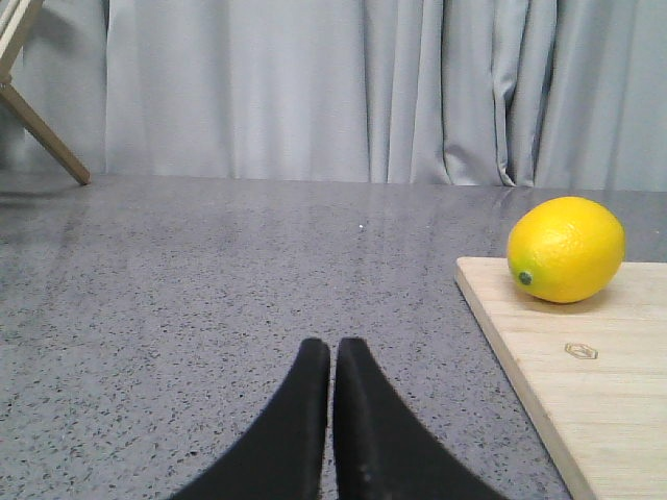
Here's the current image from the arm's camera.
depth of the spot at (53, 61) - 68 centimeters
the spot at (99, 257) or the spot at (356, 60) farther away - the spot at (356, 60)
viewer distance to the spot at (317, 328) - 34 centimeters
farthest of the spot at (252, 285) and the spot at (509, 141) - the spot at (509, 141)
